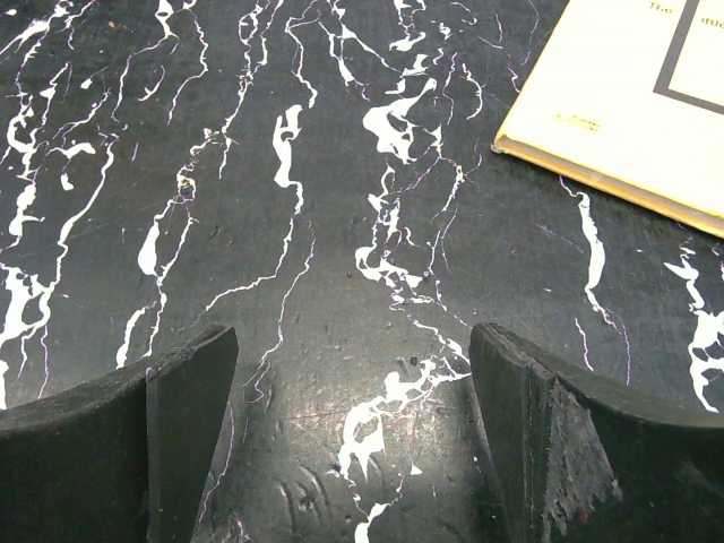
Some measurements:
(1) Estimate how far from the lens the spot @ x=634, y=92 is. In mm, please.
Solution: About 211mm.
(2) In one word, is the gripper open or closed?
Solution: Open
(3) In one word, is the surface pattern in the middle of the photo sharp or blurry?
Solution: Sharp
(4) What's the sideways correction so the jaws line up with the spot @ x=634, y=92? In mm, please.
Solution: 140mm right.
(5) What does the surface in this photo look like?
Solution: Black with white marble-like veins
